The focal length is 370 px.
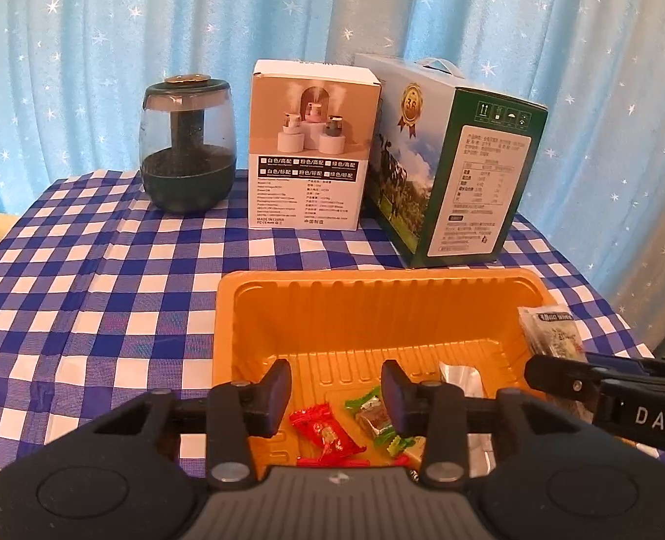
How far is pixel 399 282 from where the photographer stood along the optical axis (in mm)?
272

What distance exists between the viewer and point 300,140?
1.225ft

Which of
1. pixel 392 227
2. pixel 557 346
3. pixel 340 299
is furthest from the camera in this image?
pixel 392 227

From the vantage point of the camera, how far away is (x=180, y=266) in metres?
0.358

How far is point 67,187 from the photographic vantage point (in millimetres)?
470

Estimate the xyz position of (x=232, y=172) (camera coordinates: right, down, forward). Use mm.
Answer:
(-126, -124, 441)

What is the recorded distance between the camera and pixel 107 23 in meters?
0.508

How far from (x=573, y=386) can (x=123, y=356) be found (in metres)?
0.310

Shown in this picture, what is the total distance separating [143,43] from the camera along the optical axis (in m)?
0.544

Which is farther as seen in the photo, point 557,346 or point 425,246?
point 425,246

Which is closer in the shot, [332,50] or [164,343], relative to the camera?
[164,343]

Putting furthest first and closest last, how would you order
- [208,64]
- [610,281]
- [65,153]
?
1. [610,281]
2. [65,153]
3. [208,64]

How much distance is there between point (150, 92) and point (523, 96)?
607 millimetres

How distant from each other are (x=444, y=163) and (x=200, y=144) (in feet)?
0.941

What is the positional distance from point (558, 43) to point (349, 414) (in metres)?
0.762

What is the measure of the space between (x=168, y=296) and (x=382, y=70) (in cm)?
35.8

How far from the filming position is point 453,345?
1.022ft

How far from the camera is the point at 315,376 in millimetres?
274

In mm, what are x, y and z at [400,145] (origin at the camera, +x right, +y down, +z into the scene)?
(75, -139, 388)

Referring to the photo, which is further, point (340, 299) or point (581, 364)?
point (340, 299)

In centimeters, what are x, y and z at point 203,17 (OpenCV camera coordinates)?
(-23.1, -45.3, 51.0)

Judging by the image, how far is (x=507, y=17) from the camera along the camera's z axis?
1.519 ft

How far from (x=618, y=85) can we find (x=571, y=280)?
1.606 ft
